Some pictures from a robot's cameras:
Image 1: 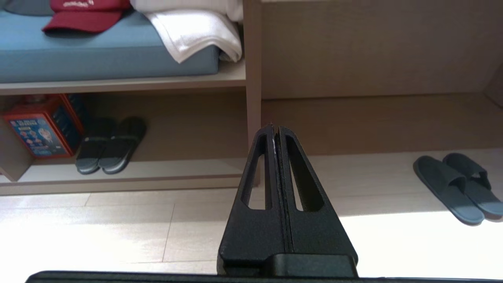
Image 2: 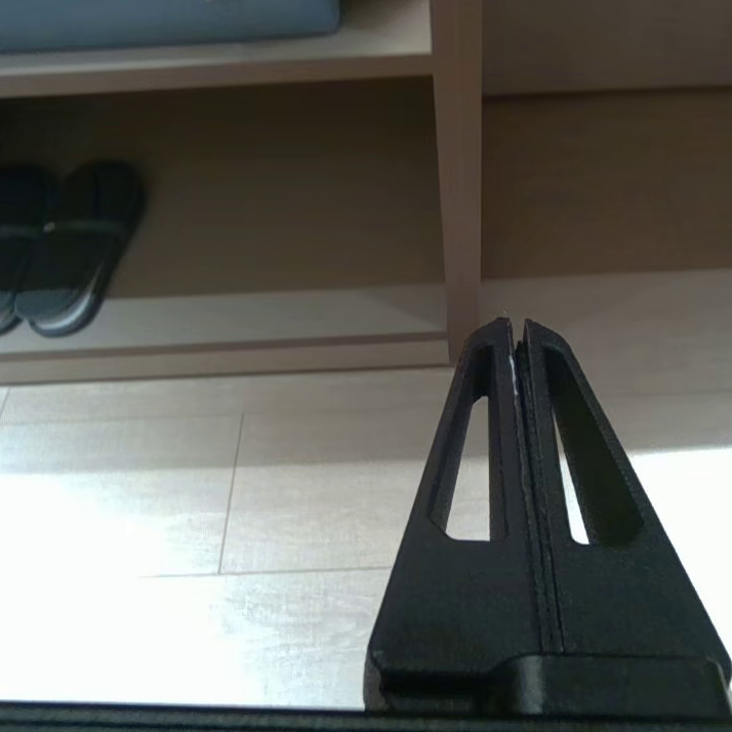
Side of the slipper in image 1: right.
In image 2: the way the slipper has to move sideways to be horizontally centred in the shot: right.
